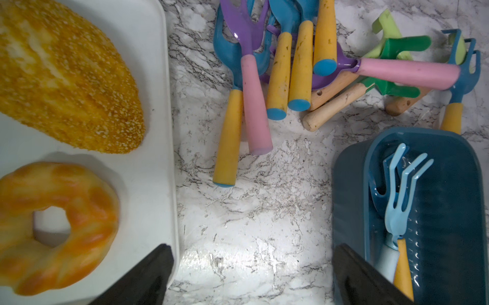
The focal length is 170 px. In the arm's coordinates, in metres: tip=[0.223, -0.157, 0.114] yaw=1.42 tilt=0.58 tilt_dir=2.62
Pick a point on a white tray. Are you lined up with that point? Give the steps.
White tray: pixel (138, 173)
Where the gripper would land: (227, 207)
Error right in the image: about -0.095 m
Error up in the image: about 0.039 m
Image right, in the arm's axes = (cos(yaw), sin(yaw)) = (cos(1.42), sin(1.42)) = (0.150, 0.989)
Image up, in the arm's axes = (-sin(yaw), cos(yaw)) = (-0.989, 0.150)
Move = error right * image right + error up * image up = -0.095 * (0.150, 0.989) + 0.039 * (-0.989, 0.150) = (-0.053, -0.088) m
New position = tip + move = (0.223, -0.157) + (-0.053, -0.088) = (0.170, -0.245) m
Distance to move = sqrt((-0.053)^2 + (-0.088)^2) = 0.103 m
Lined up (within 0.02 m)? 0.103 >= 0.02, so no
